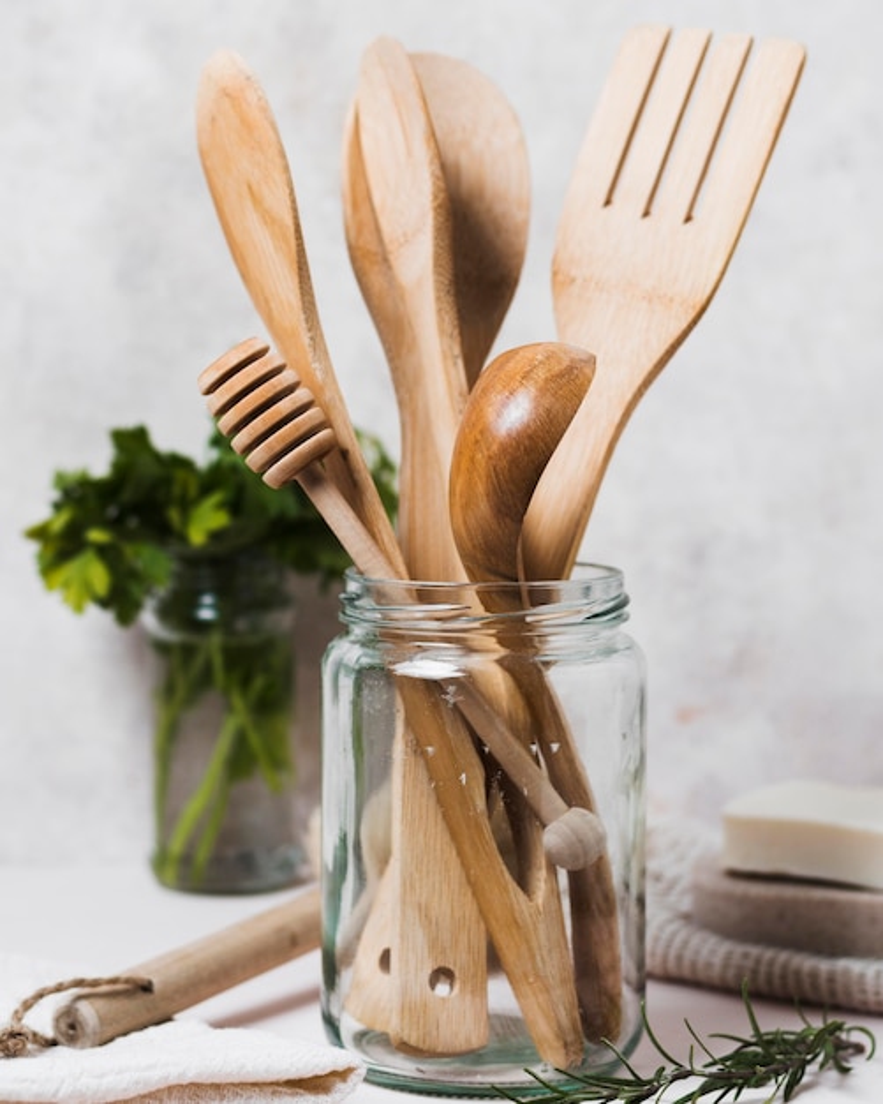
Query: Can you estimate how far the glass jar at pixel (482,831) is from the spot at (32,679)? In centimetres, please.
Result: approximately 34.4 centimetres
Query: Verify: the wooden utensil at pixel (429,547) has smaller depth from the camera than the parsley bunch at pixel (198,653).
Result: yes
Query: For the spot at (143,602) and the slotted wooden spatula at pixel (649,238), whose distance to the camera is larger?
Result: the spot at (143,602)
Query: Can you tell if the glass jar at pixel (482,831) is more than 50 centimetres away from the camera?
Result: yes
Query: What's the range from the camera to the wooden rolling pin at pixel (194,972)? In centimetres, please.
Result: approximately 72.6 centimetres
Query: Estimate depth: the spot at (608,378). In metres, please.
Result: approximately 0.716 metres
